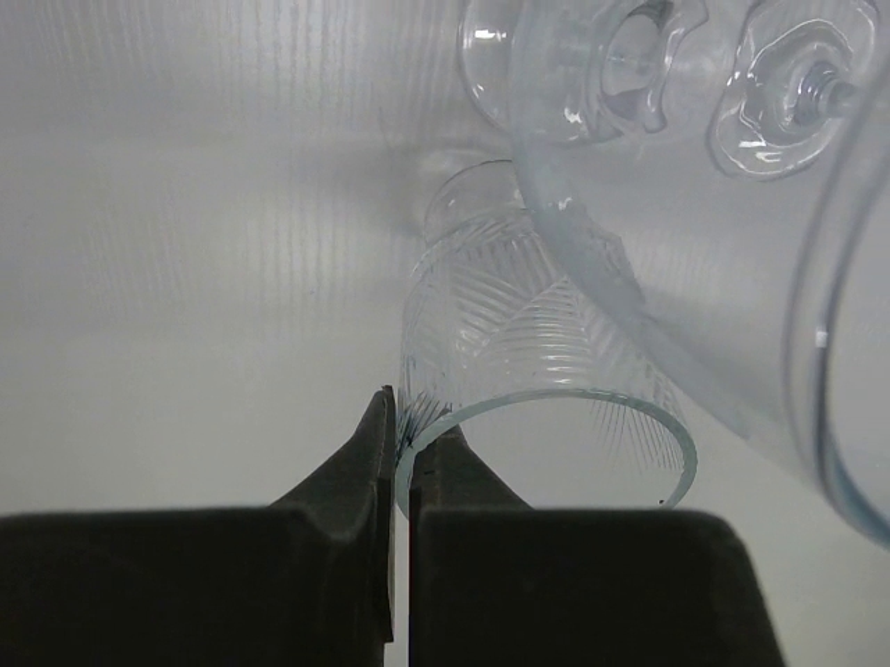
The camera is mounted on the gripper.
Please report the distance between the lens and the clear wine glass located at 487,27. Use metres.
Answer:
0.194 meters
